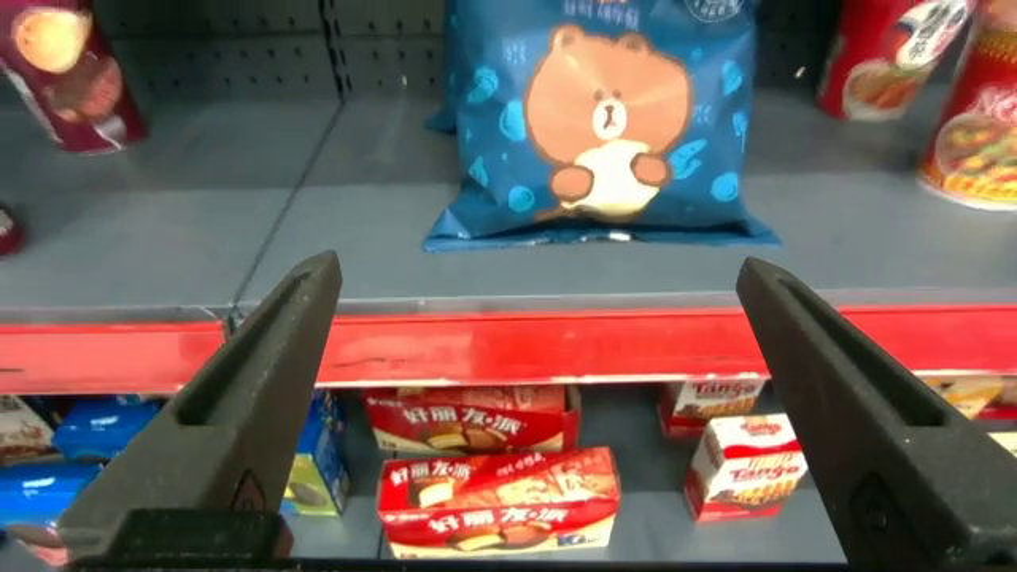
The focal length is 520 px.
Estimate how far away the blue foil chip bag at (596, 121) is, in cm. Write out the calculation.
True span ~ 17.8 cm
Opposite edges: (457, 125), (749, 118)
Apparent span = sqrt((749 - 457)**2 + (125 - 118)**2) = 292 px
Distance from the camera = focal length * true span / apparent span = 520 * 17.8 / 292 = 31.7 cm
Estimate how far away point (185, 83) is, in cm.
48.9
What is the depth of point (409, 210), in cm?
35.9
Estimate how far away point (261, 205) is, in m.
0.363
